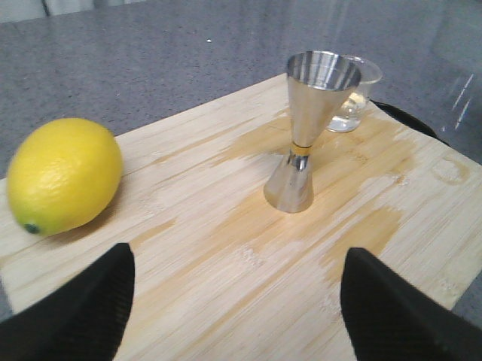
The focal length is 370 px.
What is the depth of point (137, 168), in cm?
31.2
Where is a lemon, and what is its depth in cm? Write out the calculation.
Pixel: (64, 172)
Opposite edges: (46, 124), (80, 224)
Span in pixels = sqrt((80 - 46)^2 + (224 - 124)^2) = 106 px
Actual span ≈ 6.9 cm
Distance = focal length * actual span / span in pixels = 370 * 6.9 / 106 = 24.1 cm
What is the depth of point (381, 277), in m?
0.094
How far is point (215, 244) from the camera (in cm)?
26.4
